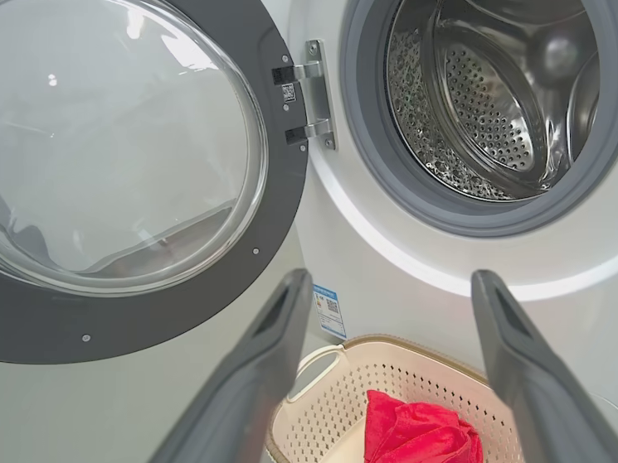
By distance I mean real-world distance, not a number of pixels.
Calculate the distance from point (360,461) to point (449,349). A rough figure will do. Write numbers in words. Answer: Seven inches
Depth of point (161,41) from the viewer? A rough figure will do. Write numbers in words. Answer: Fifteen inches
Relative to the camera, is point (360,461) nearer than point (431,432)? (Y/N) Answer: N
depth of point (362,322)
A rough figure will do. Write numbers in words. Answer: Twenty-three inches
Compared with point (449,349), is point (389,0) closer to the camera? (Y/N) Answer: Y
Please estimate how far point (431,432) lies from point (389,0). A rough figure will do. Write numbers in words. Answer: Seventeen inches
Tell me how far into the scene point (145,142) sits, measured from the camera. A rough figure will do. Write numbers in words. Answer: Sixteen inches
